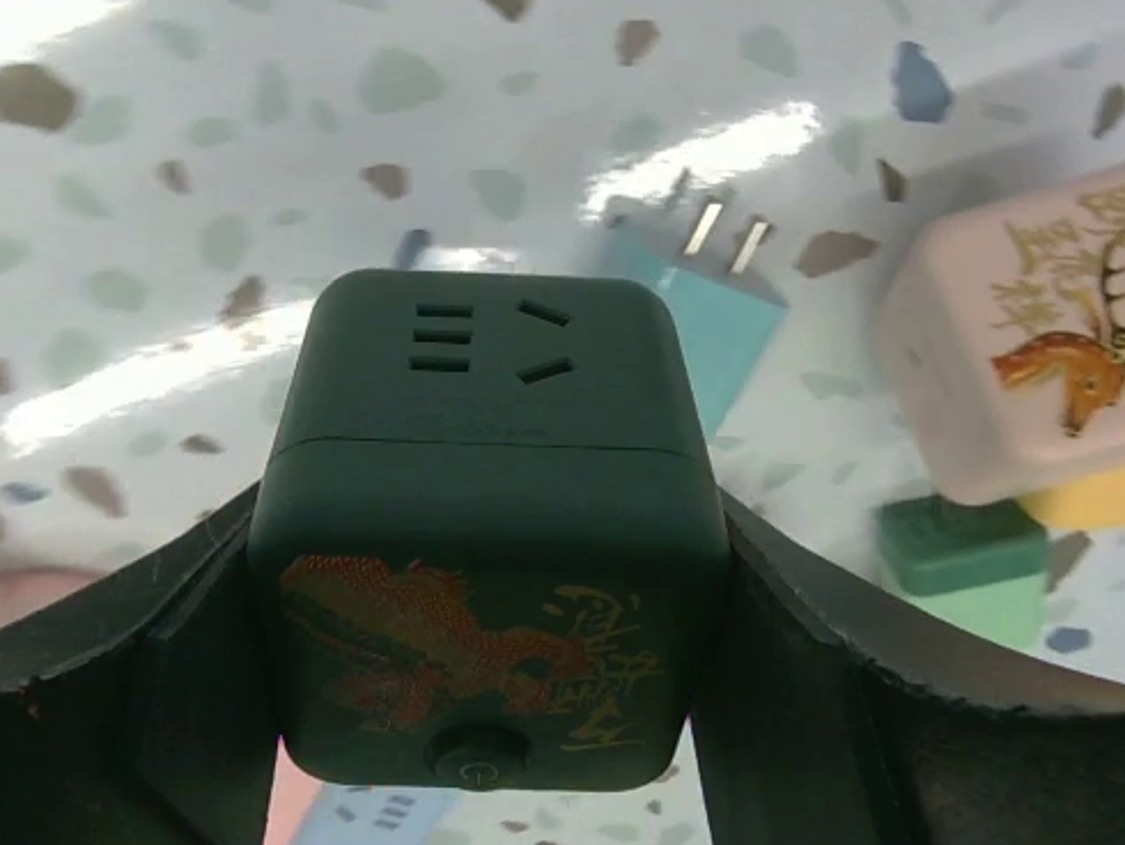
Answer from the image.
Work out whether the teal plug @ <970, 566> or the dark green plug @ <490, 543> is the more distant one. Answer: The teal plug lies farther out.
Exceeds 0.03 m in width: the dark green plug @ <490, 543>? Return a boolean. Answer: True
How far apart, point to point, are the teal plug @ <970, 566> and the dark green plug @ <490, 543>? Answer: It comes to 20.8 cm.
